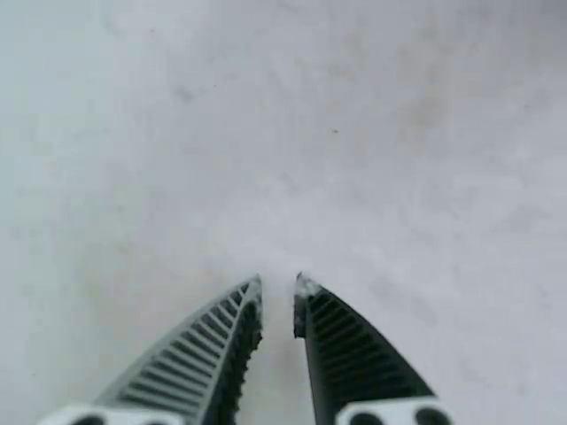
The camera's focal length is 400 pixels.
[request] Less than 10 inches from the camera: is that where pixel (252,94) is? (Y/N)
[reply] Y
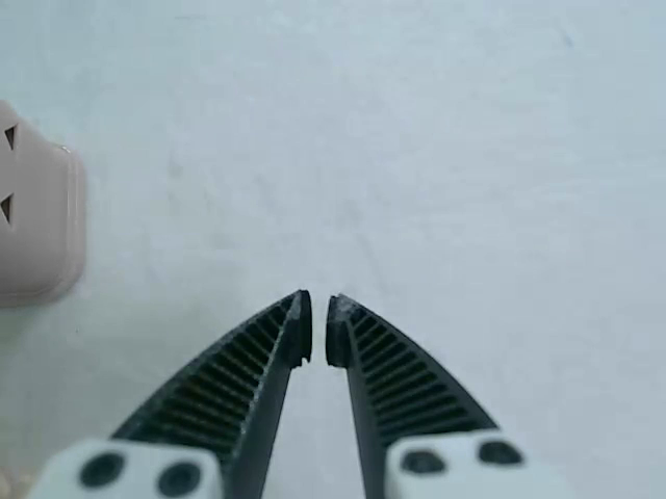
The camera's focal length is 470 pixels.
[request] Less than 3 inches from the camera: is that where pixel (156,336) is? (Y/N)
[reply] N
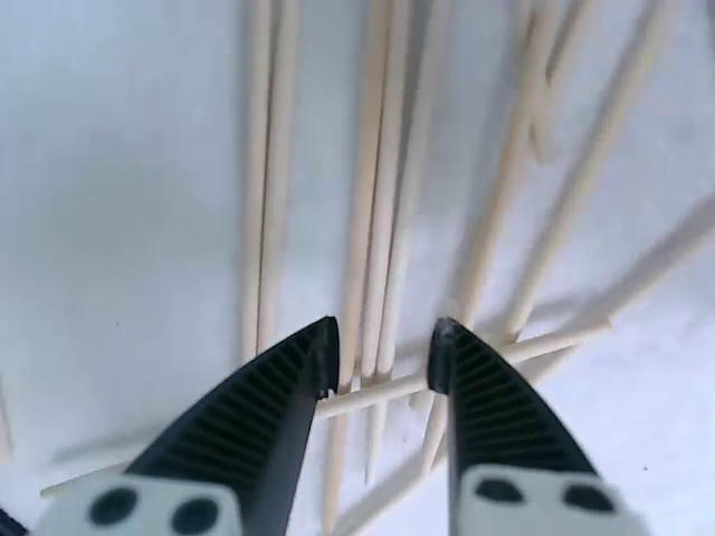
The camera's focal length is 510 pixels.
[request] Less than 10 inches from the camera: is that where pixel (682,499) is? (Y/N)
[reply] Y
